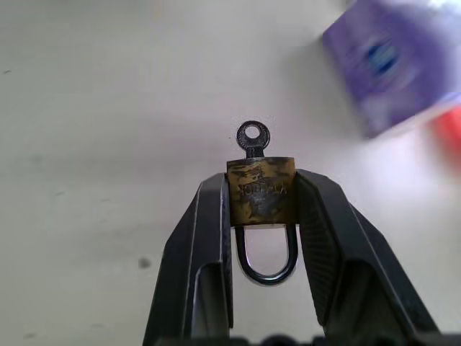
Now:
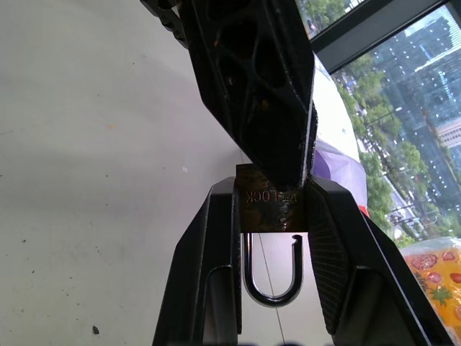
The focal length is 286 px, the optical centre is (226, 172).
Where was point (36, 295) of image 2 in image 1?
[86, 211]
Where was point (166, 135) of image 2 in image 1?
[230, 21]
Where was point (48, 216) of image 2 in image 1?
[89, 119]
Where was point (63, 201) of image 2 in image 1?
[106, 101]
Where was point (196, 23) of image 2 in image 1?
moved
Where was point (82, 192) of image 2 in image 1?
[129, 90]
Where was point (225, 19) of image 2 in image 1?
moved
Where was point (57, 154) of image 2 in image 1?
[91, 47]
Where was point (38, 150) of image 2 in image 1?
[66, 43]
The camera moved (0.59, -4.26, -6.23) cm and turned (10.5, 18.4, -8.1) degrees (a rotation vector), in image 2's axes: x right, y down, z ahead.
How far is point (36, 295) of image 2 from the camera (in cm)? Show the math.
In image 1: (86, 211)
Lens distortion: small
Without the rotation = (86, 211) rotated by (-10.5, -18.4, 8.1) degrees = (-76, 250)
Parallax in x = -76 - 36 = -112 px
Pixels from centre = -76 - 226 = -302 px
Depth = (focal length * move right - pixels from centre * move ahead) / parallax = (286 * 0.59 - (-302) * (-6.23)) / (-112) = (168.74 - 1881.46) / (-112) = -1712.72 / (-112) = 15.3 cm
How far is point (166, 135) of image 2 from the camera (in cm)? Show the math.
In image 1: (230, 21)
Lens distortion: small
Without the rotation = (230, 21) rotated by (-10.5, -18.4, 8.1) degrees = (156, 74)
Parallax in y = 74 - 135 = -61 px
Pixels from centre = 74 - 172 = -98 px
Depth = (focal length * move down - pixels from centre * move ahead) / parallax = (286 * (-4.26) - (-98) * (-6.23)) / (-61) = (-1218.36 - 610.54) / (-61) = -1828.9 / (-61) = 30.0 cm
